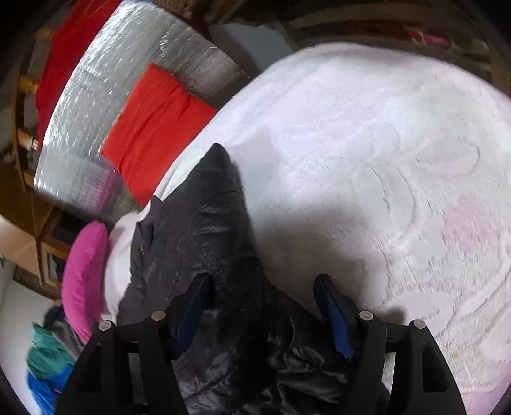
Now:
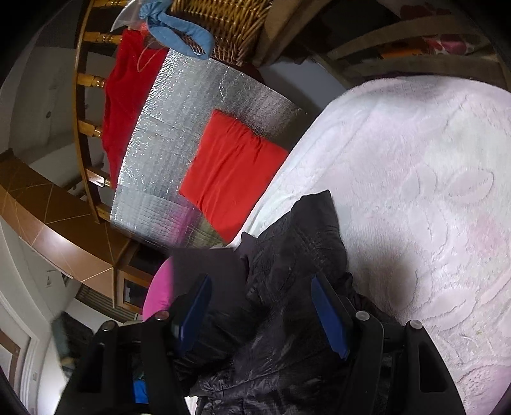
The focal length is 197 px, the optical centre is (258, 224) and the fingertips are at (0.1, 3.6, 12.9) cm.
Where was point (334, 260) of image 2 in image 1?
[236, 235]
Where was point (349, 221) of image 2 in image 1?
[268, 181]
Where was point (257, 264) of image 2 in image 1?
[160, 233]
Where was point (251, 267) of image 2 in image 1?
[154, 236]
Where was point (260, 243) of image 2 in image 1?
[165, 208]
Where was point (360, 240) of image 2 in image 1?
[278, 207]
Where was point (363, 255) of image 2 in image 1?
[281, 228]
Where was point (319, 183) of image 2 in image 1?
[239, 138]
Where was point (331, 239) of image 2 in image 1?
[233, 208]
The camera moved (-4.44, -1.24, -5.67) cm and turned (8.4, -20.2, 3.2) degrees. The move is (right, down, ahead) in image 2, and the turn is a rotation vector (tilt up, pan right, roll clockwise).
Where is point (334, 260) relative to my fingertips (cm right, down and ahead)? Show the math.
Match in image 1: (236, 235)
Lens distortion: too large to triangulate
Depth ≈ 18.7 cm
Right of the camera ≈ 7.7 cm
Down from the camera ≈ 3.7 cm
From the fingertips = (right, down, depth) - fingertips = (7.7, 3.7, 18.7) - (0.1, 3.6, 12.9) = (7.6, 0.1, 5.8) cm
Between the fingers? no
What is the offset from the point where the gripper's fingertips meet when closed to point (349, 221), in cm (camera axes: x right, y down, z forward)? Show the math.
Match in image 1: (268, 181)
Lens distortion: small
Without the rotation = (268, 181) rotated by (-8.4, 20.2, -3.2) degrees = (339, 206)
Shift in y = 206 - 221 = -15 px
Pixels from centre = 206 - 224 = -18 px
Depth = (focal length · move down - pixels from centre · move ahead) / shift = (197 · (-1.24) - (-18) · (-5.67)) / (-15) = (-244.28 - 102.06) / (-15) = -346.34 / (-15) = 23.1 cm
Right of the camera ≈ 11.6 cm
Down from the camera ≈ -0.4 cm
From the fingertips = (right, down, depth) - fingertips = (11.6, -0.4, 23.1) - (0.1, 3.6, 12.9) = (11.5, -4.0, 10.2) cm
Between the fingers? no
